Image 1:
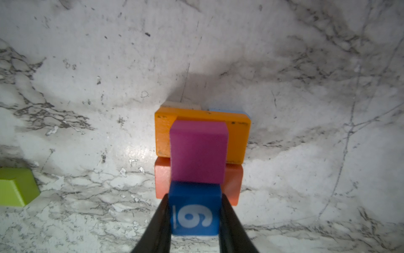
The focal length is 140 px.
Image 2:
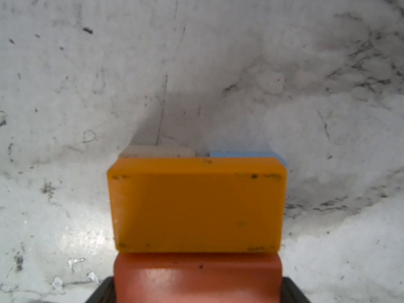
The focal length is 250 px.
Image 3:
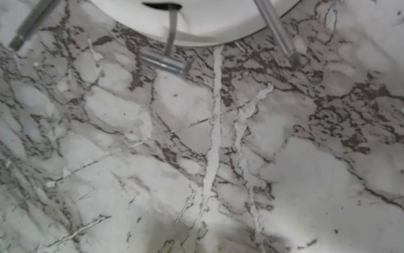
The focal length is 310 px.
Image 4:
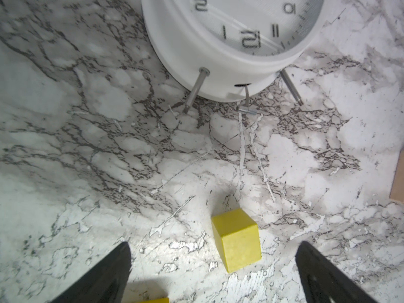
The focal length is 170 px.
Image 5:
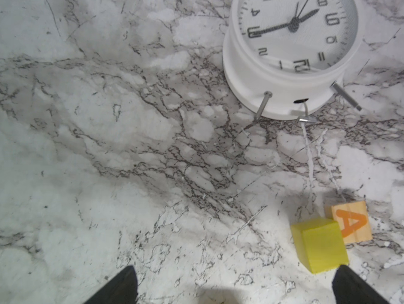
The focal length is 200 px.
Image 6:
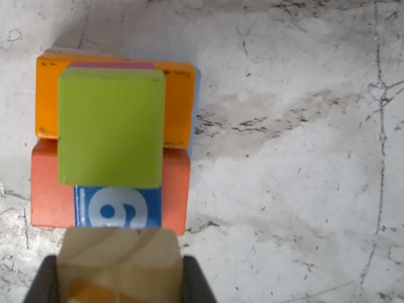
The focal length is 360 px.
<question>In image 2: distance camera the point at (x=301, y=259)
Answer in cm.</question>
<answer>12.1 cm</answer>
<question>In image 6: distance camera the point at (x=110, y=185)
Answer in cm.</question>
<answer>10.3 cm</answer>
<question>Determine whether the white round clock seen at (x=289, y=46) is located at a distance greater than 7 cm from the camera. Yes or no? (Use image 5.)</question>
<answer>Yes</answer>
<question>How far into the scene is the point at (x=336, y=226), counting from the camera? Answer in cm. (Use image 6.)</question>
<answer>19.6 cm</answer>
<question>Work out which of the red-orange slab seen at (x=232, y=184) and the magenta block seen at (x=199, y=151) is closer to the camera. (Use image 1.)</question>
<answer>The magenta block</answer>
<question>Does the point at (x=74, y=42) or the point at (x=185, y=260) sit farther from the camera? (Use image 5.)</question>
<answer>The point at (x=74, y=42)</answer>
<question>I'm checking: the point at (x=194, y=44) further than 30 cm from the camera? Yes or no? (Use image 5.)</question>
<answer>No</answer>
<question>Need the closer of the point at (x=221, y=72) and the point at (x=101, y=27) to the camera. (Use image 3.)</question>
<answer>The point at (x=221, y=72)</answer>
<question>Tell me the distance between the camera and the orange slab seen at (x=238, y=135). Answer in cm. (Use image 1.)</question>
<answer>8.5 cm</answer>
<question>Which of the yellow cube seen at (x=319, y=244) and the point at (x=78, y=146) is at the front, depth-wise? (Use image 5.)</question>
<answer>The yellow cube seen at (x=319, y=244)</answer>
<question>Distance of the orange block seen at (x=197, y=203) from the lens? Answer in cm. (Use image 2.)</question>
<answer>8.1 cm</answer>
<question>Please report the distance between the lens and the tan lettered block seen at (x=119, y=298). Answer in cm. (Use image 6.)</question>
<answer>8.9 cm</answer>
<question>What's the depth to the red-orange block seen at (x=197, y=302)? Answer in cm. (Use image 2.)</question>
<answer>8.9 cm</answer>
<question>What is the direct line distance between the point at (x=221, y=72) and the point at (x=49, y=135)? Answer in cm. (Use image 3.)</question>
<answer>8.6 cm</answer>
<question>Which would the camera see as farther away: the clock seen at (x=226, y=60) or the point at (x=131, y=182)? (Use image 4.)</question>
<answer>The point at (x=131, y=182)</answer>
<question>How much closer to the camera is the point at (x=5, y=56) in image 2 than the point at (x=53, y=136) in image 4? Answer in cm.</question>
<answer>2.4 cm</answer>
